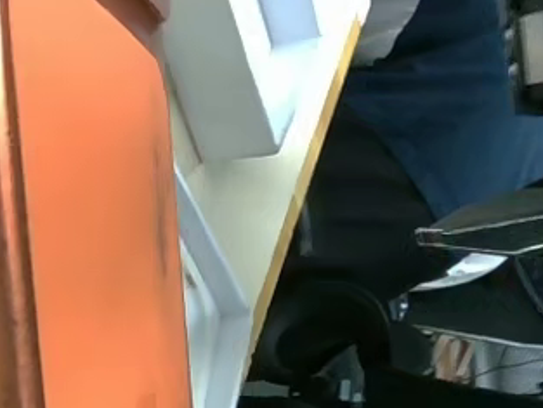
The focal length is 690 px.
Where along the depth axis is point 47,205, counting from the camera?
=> approximately 6.3 cm
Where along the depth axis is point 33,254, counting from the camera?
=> approximately 5.9 cm
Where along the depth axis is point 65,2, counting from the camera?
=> approximately 7.0 cm
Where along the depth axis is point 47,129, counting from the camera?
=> approximately 6.4 cm
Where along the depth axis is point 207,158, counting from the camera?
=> approximately 24.3 cm
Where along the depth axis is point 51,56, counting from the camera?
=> approximately 6.6 cm
